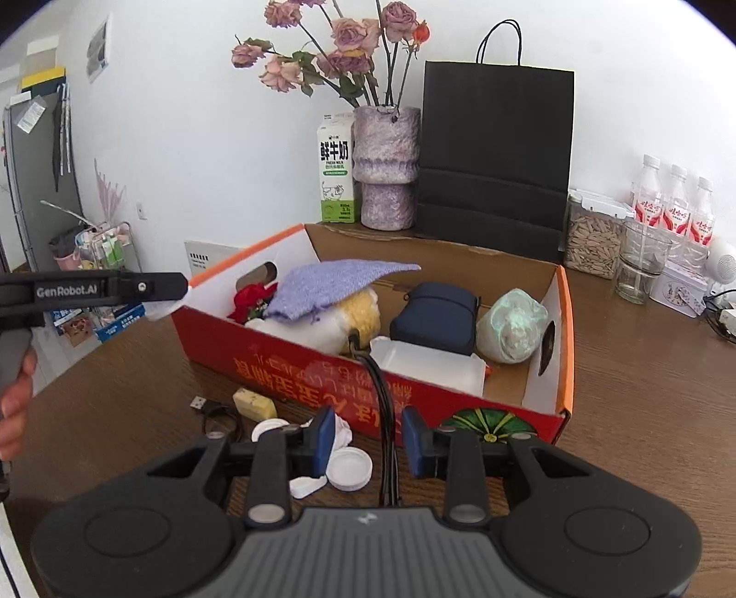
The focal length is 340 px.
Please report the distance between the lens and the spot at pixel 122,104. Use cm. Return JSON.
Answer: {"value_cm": 98.8}
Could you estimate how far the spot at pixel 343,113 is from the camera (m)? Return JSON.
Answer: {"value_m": 0.592}
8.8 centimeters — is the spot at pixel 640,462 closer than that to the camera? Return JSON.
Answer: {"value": false}
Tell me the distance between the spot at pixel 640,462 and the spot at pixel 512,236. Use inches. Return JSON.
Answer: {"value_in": 16.2}
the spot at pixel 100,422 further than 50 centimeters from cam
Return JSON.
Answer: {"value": false}
